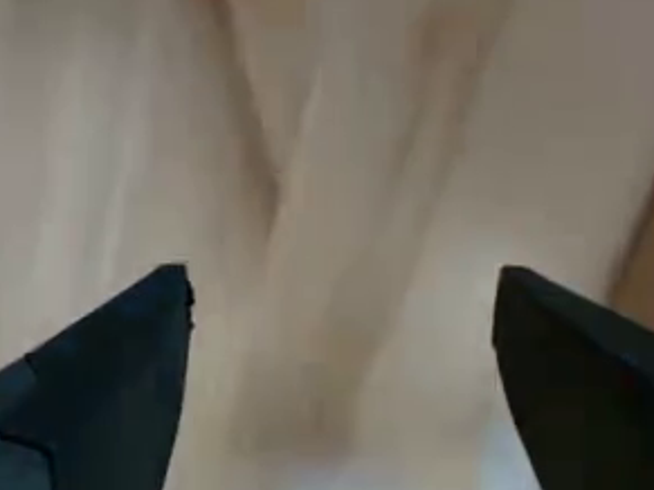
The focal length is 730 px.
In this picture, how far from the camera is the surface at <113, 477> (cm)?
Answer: about 7.3 cm
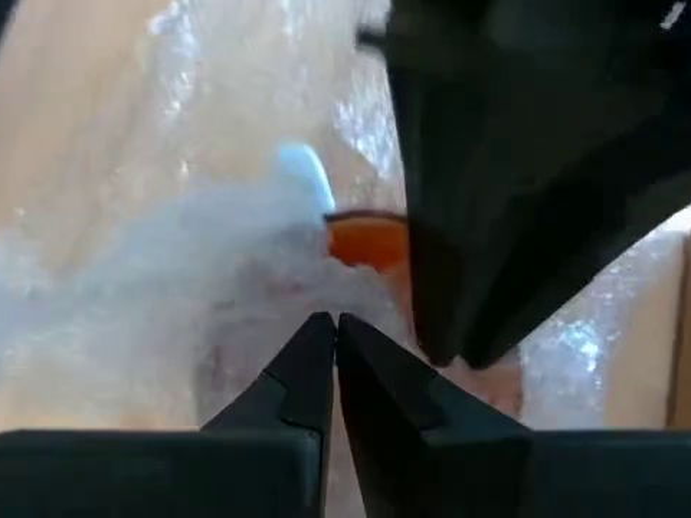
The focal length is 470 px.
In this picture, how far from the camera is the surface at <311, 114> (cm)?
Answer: about 22.6 cm
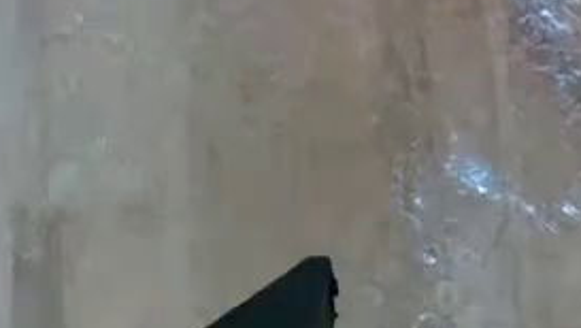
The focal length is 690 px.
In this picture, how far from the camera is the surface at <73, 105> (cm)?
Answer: about 20.6 cm
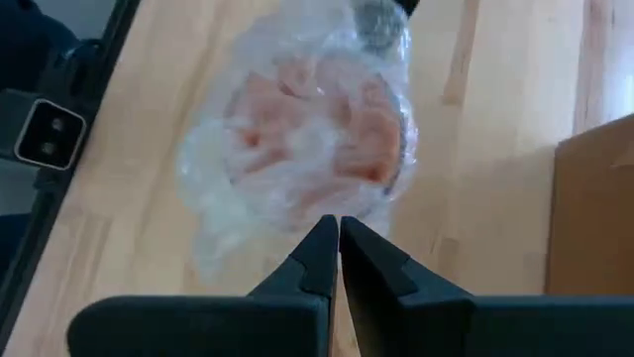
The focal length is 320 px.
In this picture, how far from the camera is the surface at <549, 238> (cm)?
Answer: about 24.7 cm
